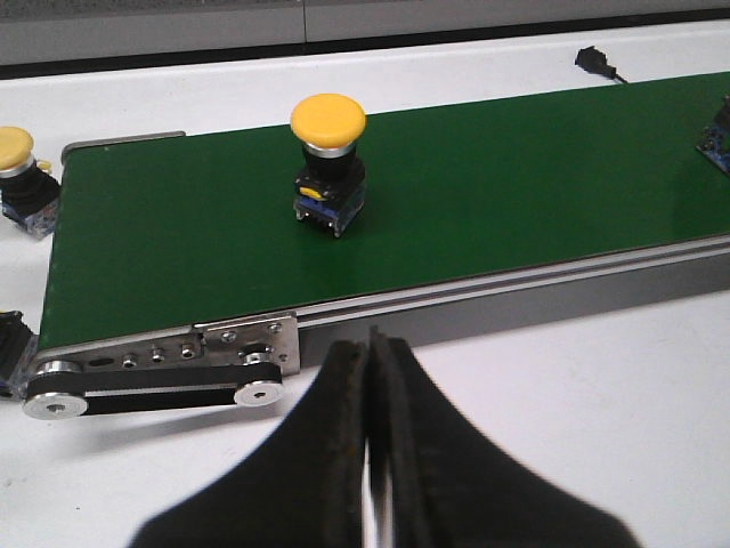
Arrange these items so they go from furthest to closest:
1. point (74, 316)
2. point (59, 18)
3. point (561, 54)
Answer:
point (561, 54)
point (59, 18)
point (74, 316)

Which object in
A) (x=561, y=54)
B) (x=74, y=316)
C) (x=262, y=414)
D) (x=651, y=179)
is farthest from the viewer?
(x=561, y=54)

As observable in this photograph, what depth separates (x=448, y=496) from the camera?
64 millimetres

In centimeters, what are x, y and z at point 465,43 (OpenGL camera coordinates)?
(10.4, 21.4, -58.8)

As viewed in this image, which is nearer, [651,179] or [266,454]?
[266,454]

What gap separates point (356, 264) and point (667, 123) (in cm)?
25.9

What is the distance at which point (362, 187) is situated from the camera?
319 mm

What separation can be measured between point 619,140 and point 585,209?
0.076 metres

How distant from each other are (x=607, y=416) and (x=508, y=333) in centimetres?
7.6

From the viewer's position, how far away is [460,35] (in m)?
0.593

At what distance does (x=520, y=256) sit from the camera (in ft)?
1.073

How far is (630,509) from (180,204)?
31.2cm

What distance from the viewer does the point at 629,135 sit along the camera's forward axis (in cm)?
39.7

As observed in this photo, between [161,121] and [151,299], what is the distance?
0.811 feet

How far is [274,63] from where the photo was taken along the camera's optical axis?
0.554 metres

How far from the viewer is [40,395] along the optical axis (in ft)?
0.869

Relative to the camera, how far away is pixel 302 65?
55.3 cm

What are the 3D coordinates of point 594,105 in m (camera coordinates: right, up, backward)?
(0.169, 0.106, -0.416)

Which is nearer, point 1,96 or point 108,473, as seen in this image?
point 108,473

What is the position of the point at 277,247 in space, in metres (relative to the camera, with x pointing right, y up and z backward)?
(-0.051, 0.001, -0.326)

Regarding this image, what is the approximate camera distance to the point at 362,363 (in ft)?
0.357

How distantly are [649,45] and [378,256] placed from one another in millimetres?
458

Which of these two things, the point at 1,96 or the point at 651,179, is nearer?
the point at 651,179
